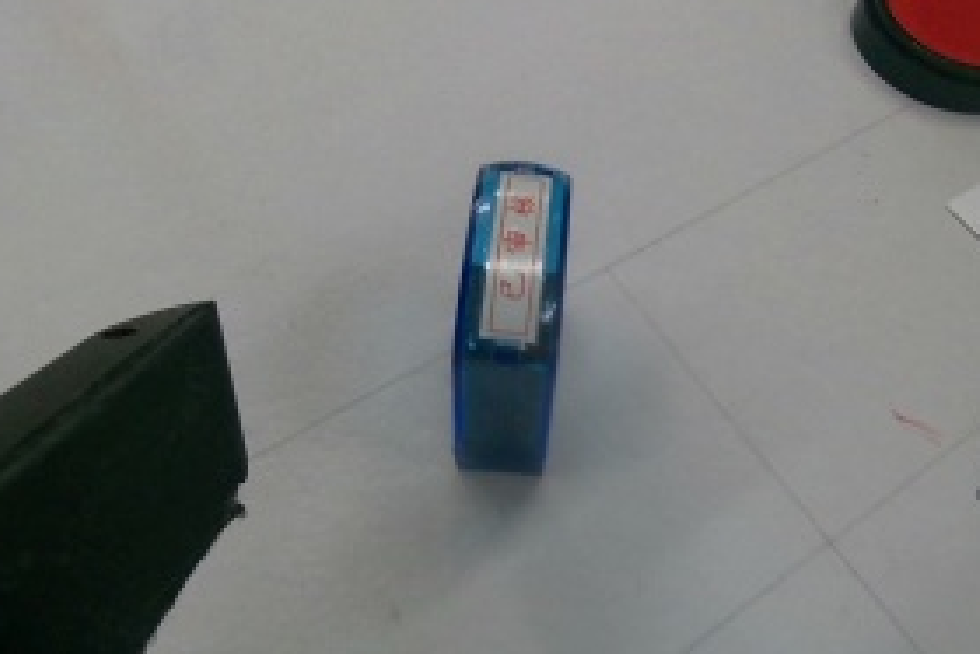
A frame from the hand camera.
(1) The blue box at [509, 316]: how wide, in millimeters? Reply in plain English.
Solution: Edge to edge, the blue box at [509, 316] spans 18 mm.
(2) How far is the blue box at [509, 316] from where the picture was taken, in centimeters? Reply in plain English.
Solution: The distance from the camera to the blue box at [509, 316] is 13.6 cm.
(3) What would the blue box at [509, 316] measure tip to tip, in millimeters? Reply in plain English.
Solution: At full length, the blue box at [509, 316] measures close to 69 mm.
